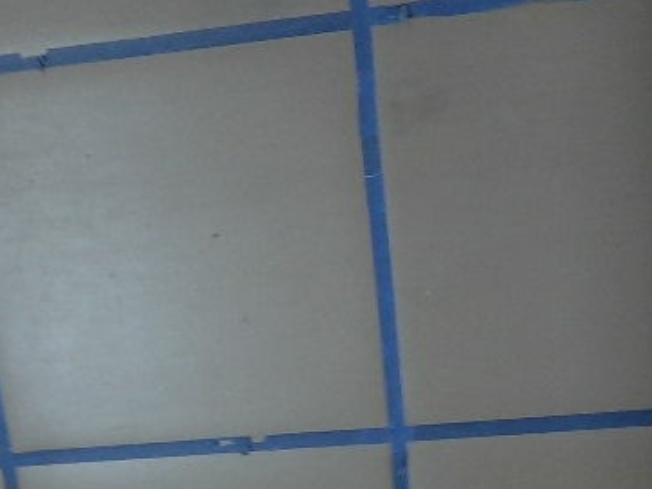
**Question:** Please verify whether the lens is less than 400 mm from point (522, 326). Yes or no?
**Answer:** no

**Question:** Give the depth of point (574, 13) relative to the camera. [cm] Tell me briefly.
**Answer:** Looking through the camera, point (574, 13) is about 45.3 cm away.

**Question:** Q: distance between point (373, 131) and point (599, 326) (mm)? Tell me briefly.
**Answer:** Going straight from point (373, 131) to point (599, 326) covers 169 mm.

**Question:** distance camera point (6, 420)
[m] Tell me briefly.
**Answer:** The distance from the camera to point (6, 420) is 0.505 m.

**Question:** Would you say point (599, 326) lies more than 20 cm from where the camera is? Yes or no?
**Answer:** yes

